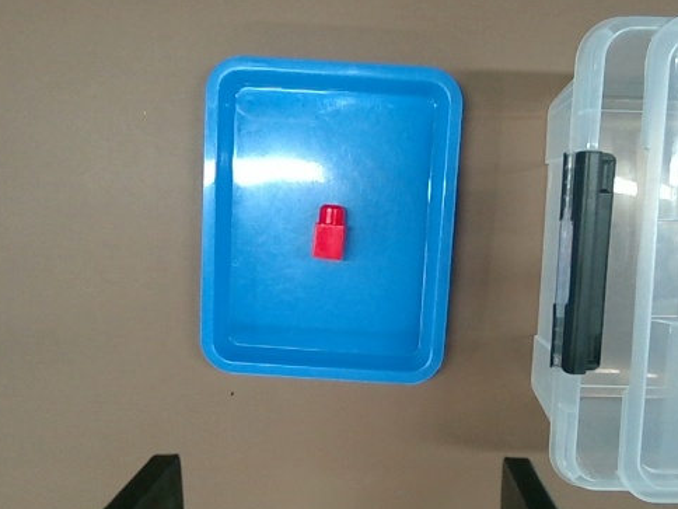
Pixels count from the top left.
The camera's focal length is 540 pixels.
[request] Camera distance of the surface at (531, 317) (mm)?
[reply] 589
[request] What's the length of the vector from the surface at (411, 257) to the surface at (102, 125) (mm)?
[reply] 362
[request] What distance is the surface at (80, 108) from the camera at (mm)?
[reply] 608
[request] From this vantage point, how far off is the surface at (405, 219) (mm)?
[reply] 593
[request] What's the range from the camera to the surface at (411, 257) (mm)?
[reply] 596
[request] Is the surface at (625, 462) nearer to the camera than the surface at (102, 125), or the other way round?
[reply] surface at (625, 462)
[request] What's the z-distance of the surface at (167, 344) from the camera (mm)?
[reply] 621
